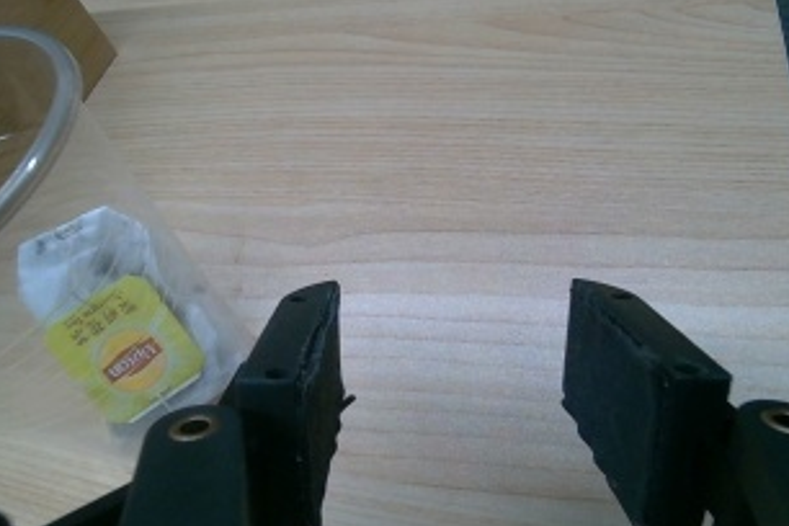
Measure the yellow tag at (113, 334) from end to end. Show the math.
Real span ≈ 3.0 cm
Edges: (88, 300), (160, 397)
Span in the image = √((160 - 88)² + (397 - 300)²) = 121 px
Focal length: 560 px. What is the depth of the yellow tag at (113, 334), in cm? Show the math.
Depth = focal length · real span / span in the image = 560 · 3.0 / 121 = 13.9 cm
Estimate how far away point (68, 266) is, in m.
0.138
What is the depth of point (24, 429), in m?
0.169
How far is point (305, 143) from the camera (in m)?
0.211
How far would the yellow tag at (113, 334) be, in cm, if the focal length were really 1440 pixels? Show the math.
Depth = focal length · real span / span in the image = 1440 · 3.0 / 121 = 35.7 cm
